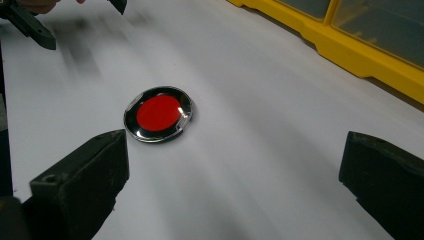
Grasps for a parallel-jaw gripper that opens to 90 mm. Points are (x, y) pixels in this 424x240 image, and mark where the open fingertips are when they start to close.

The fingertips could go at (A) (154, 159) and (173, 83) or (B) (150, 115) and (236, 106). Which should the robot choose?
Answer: A

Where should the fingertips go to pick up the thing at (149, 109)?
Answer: [[115, 135], [201, 98]]

